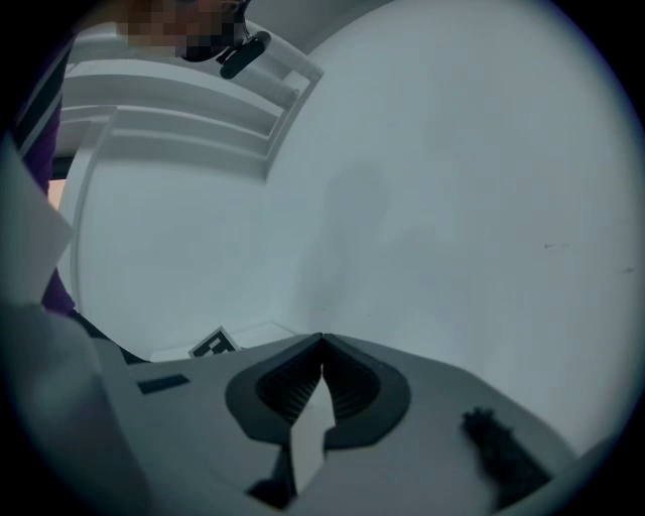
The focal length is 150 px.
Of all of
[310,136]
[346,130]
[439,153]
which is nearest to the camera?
[439,153]

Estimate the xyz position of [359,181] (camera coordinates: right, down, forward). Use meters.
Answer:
(0.105, -0.221, 0.417)

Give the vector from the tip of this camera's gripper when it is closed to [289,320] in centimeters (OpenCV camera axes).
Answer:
(-15.0, 24.6, 56.0)

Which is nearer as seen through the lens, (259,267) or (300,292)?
(300,292)

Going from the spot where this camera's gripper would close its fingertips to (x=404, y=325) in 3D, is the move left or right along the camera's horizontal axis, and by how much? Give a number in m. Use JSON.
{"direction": "right", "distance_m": 0.205}

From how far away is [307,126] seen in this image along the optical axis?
1.895 ft

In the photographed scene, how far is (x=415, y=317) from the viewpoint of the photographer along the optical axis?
31.0 centimetres

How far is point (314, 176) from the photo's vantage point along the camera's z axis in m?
0.548

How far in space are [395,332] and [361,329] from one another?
0.338ft

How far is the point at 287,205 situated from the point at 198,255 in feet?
1.531

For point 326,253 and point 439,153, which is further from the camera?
point 326,253

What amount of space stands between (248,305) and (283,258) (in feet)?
1.041

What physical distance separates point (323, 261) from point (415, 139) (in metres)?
0.453

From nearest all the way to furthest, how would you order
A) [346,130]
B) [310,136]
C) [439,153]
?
[439,153]
[346,130]
[310,136]

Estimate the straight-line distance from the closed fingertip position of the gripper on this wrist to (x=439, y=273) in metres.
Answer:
0.308

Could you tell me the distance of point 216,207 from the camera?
0.631 metres

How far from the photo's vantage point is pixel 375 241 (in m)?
0.388

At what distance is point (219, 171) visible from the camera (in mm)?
638

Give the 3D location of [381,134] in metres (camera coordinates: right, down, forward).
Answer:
(0.168, -0.354, 0.356)

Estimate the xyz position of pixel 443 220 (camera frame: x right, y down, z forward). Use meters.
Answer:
(0.257, -0.078, 0.271)

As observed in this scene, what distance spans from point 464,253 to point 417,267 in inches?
4.09

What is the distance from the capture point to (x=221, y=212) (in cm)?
65.0

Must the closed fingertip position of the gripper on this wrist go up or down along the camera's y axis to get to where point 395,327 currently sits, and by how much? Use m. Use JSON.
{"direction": "down", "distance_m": 0.125}

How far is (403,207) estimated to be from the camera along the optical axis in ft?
1.093

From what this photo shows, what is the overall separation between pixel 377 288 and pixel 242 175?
2.878 feet

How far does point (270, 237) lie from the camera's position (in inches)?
30.68

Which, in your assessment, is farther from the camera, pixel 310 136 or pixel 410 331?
pixel 310 136
